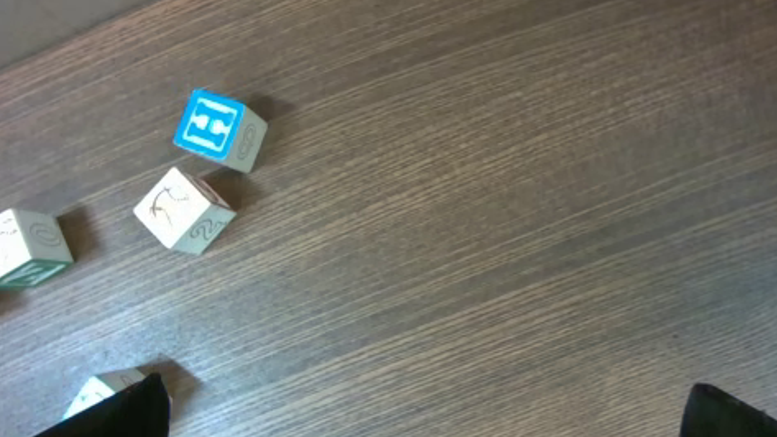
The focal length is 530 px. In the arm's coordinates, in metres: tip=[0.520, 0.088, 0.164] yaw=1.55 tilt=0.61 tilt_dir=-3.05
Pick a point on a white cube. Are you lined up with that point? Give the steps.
White cube: pixel (184, 212)
Spot straight below the gripper: (455, 347)
Offset right in the image ≈ -0.130 m
Offset up in the image ≈ 0.064 m
Image right, in the arm's axes = (cos(yaw), sin(yaw)) = (cos(1.55), sin(1.55)) = (0.021, 1.000)
Image up, in the arm's axes = (-sin(yaw), cos(yaw)) = (-1.000, 0.021)
Move = offset right × image right + offset up × image up = -0.130 × (0.021, 1.000) + 0.064 × (-1.000, 0.021) = (-0.067, -0.129) m
New position = tip + move = (0.520, 0.088) + (-0.067, -0.129) = (0.453, -0.041) m
Distance to move = √((-0.067)² + (-0.129)²) = 0.145 m
Lined up (within 0.02 m)? 0.145 ≥ 0.02, so no
